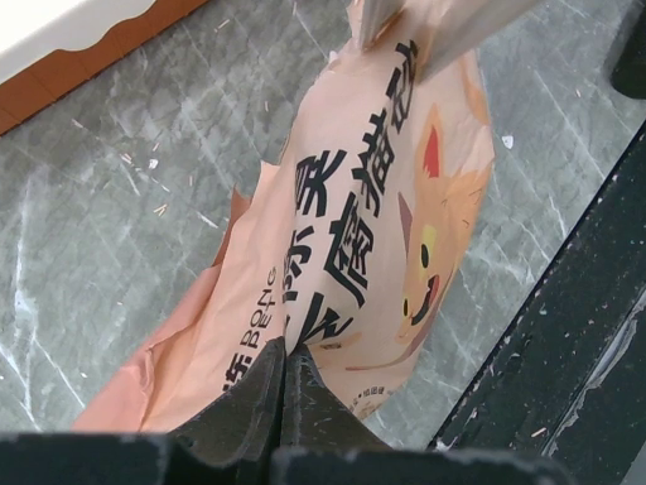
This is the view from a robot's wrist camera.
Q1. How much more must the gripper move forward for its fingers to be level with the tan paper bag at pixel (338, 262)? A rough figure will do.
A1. 0.02 m

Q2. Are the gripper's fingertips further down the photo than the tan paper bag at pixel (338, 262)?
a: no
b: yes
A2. b

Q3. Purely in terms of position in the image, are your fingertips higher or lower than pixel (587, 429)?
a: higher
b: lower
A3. a

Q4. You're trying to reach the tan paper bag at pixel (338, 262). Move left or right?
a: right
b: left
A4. a

